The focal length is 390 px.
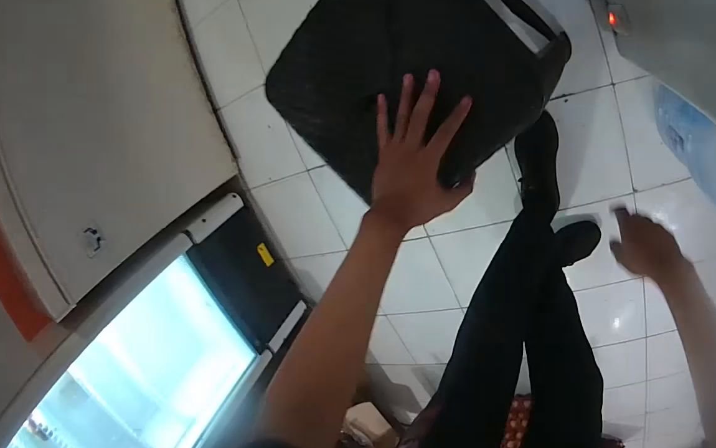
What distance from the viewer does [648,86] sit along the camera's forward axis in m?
0.645

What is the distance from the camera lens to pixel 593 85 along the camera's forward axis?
0.717m

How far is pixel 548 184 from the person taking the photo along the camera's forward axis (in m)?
0.825

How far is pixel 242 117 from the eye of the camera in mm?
1227

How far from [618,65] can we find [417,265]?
839 mm

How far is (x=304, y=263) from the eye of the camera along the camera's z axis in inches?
60.61

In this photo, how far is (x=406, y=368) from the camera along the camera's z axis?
1501 mm

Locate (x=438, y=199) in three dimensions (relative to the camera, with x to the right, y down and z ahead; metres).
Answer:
(0.097, -0.029, 0.452)

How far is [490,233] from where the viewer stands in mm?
1053

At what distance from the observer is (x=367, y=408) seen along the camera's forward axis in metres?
1.477

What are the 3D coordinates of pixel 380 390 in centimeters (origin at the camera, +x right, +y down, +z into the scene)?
(6.5, 76.0, 163.8)

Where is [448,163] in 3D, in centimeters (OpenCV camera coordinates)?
(10.8, -7.2, 44.6)

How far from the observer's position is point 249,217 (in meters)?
1.336
